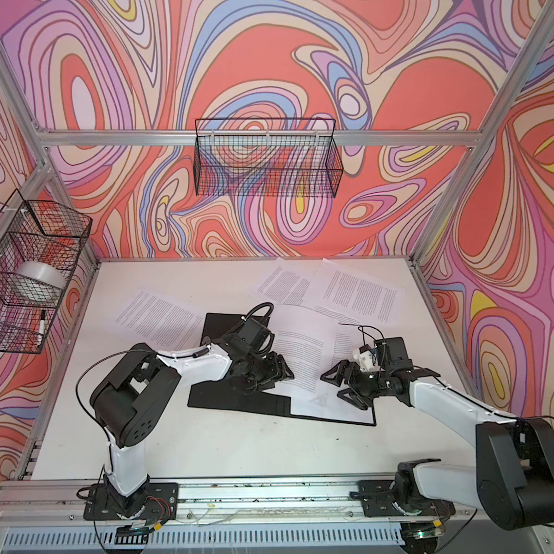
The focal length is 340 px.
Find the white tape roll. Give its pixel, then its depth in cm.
(35, 283), 71.3 cm
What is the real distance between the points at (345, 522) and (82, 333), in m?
0.861
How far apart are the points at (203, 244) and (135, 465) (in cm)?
80.1
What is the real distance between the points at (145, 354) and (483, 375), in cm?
94.1
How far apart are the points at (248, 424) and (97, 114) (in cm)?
89.7
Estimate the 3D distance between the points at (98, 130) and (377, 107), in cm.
74.9
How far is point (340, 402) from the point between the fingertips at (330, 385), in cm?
5.0
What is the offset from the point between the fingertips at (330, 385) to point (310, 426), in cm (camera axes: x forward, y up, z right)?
-2.6, -9.7, -5.9
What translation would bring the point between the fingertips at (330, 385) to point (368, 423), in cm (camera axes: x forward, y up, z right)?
-4.1, -8.4, 8.6
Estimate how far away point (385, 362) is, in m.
0.746
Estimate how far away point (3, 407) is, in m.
0.796
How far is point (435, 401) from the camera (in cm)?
58.1
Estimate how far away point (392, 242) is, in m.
1.247
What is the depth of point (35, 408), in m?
0.927
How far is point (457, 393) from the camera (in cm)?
56.0
